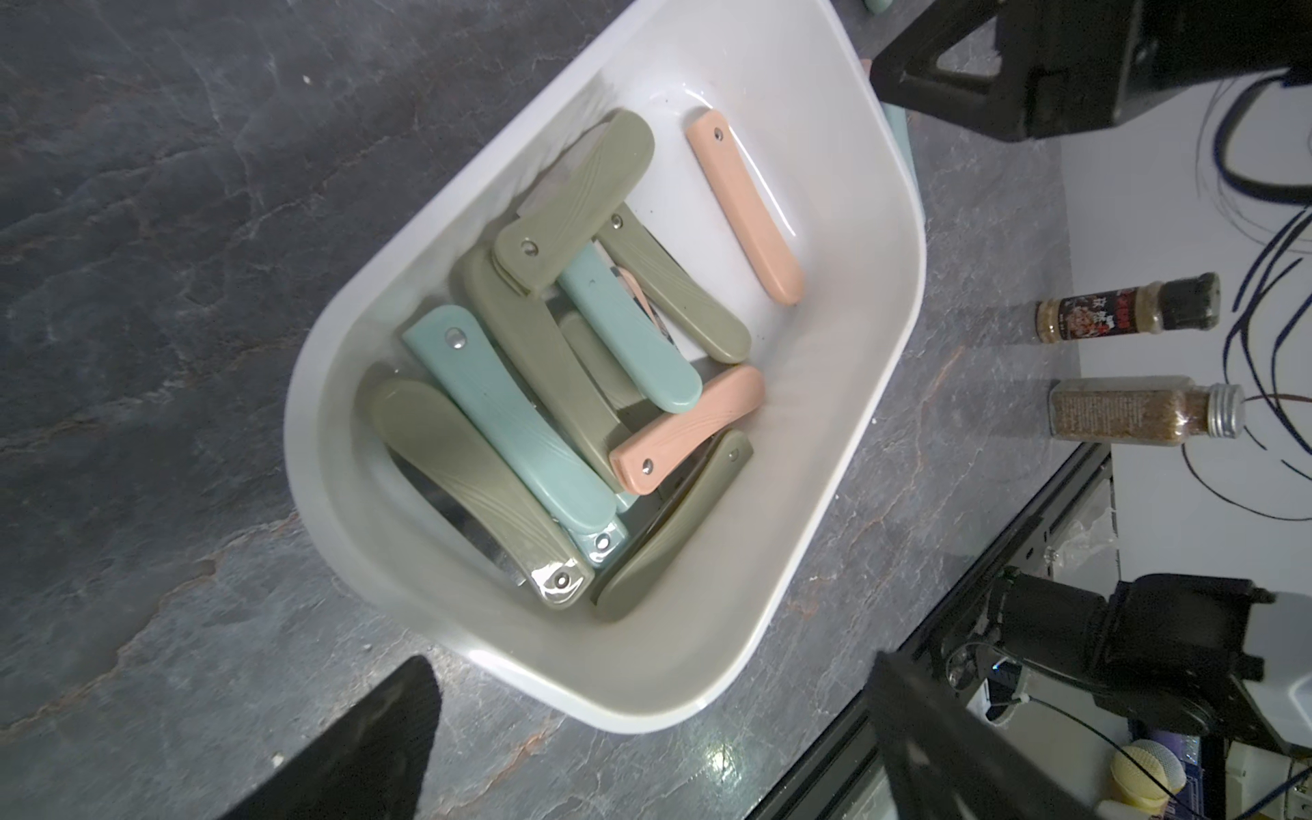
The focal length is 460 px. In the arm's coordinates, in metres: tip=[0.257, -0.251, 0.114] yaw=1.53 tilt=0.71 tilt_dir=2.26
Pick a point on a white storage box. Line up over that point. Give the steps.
White storage box: at (754, 58)
Going straight down, the gripper lands at: (531, 565)
Gap right in the image ≈ 0.099 m
Gap up in the image ≈ 0.196 m
Image right, in the arm's axes = (cos(yaw), sin(yaw)) = (cos(1.53), sin(1.53)) = (0.041, 0.999)
Image up, in the arm's axes = (-sin(yaw), cos(yaw)) = (-0.999, 0.041)
Move = gap right * image right + gap up * image up = 0.099 * (0.041, 0.999) + 0.196 * (-0.999, 0.041) = (-0.192, 0.107) m
Target = tip + move = (0.257, -0.251) + (-0.192, 0.107) = (0.065, -0.144) m
Distance to move = sqrt((-0.192)^2 + 0.107^2) = 0.220 m
Lined up to begin with (within 0.02 m)? 0.220 >= 0.02, so no
